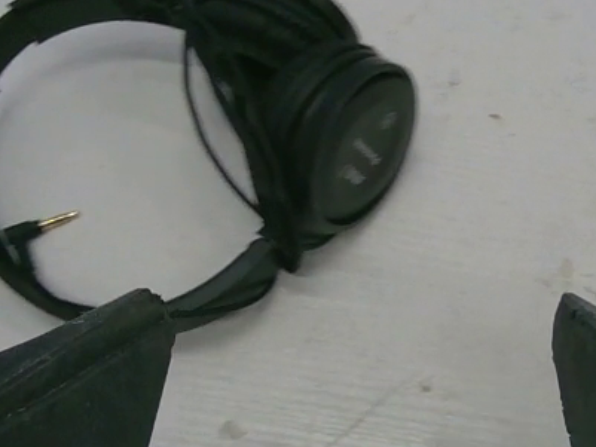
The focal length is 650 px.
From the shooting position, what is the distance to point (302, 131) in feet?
0.717

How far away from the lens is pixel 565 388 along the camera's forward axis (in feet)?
0.423

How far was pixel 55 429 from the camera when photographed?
0.103 m

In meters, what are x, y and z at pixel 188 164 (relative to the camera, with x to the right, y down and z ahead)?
(-0.047, -0.026, 0.291)

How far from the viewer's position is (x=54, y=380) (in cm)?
10.2

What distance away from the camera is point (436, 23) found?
0.320 meters

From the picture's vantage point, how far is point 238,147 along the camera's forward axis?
292 millimetres

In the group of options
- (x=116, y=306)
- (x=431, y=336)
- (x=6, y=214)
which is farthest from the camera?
(x=6, y=214)

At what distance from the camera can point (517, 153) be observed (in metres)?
0.279

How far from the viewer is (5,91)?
319 millimetres

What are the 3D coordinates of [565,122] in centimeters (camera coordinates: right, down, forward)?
(12.4, -4.7, 28.5)

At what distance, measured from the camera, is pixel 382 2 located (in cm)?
33.0

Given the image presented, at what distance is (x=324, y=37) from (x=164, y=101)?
0.100 m

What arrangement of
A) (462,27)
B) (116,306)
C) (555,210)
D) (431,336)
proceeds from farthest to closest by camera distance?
(462,27), (555,210), (431,336), (116,306)

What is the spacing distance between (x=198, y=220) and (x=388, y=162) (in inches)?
3.29

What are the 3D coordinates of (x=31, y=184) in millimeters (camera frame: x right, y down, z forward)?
(-113, -16, 292)

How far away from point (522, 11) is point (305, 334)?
20.2 centimetres

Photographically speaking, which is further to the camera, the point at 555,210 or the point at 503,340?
the point at 555,210

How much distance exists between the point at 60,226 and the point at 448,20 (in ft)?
0.679

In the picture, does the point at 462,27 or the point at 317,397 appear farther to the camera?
the point at 462,27

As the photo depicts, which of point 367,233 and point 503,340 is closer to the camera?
point 503,340

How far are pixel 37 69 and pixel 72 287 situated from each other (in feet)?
0.393

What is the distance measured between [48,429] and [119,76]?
24.4 cm
